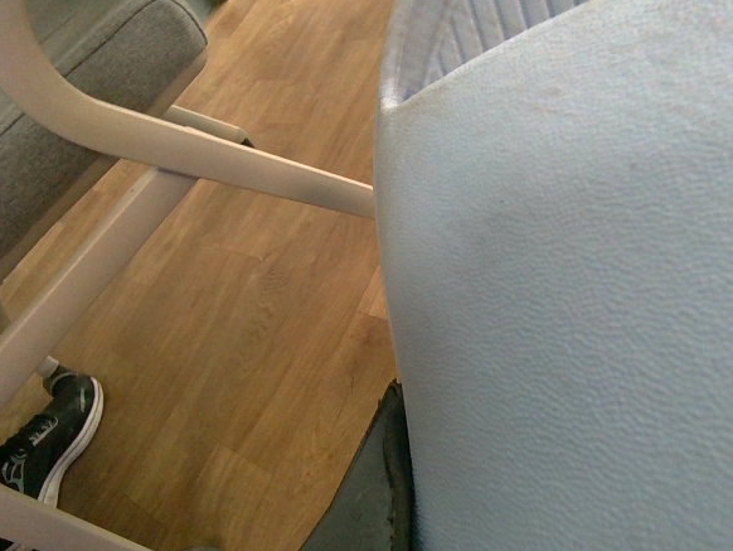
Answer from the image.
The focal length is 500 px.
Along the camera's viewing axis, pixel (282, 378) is 68.9 cm out.
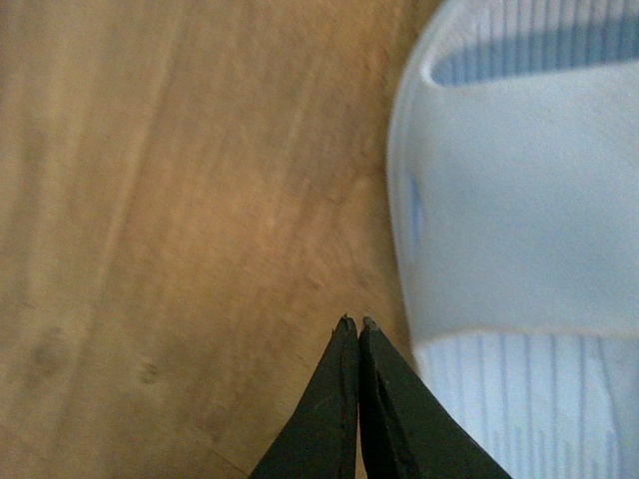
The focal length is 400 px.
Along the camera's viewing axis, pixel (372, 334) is 8.6 cm out.
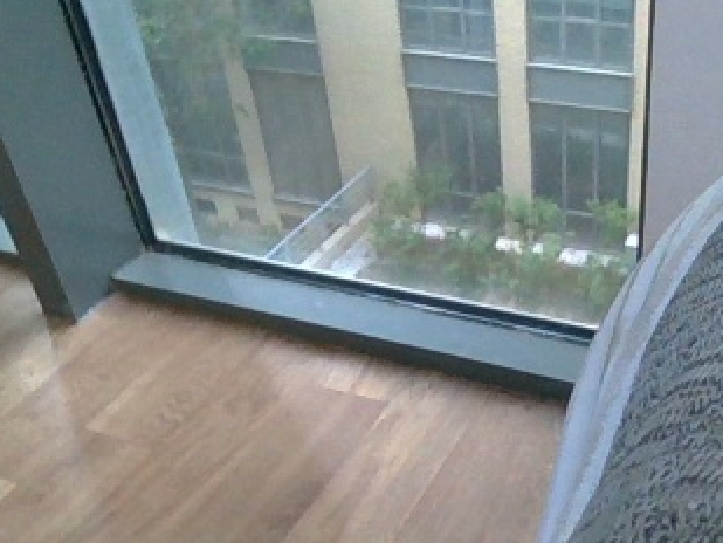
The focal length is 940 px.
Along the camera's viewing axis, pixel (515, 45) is 118.3 cm out.
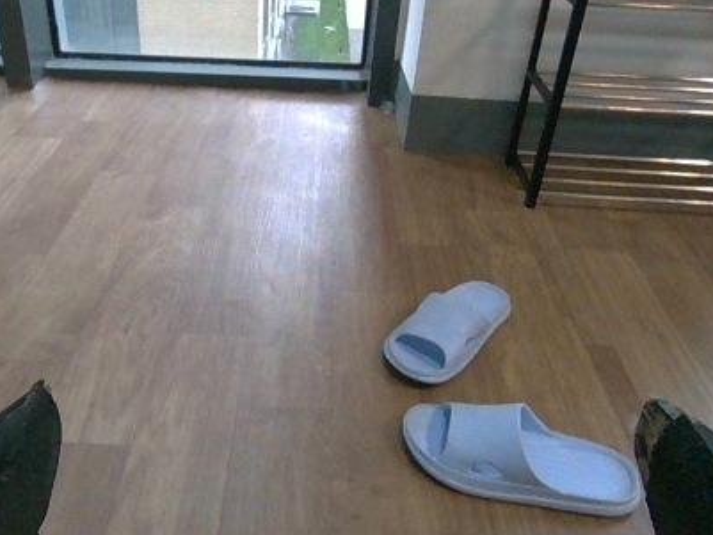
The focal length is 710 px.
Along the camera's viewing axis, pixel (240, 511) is 67.4 cm out.
